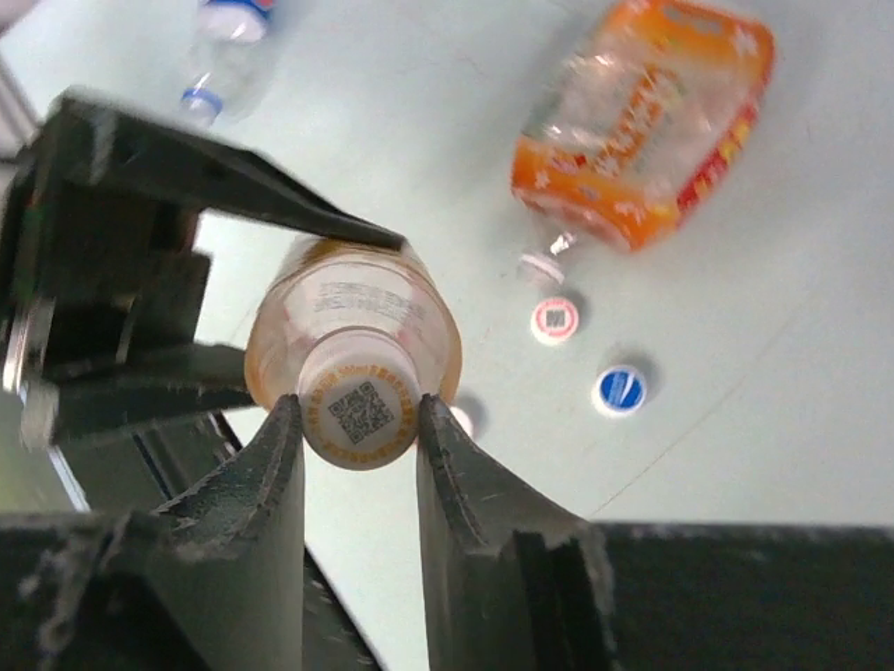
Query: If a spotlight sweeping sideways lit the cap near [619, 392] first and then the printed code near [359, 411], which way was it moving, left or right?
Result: left
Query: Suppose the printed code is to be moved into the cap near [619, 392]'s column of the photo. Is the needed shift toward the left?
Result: no
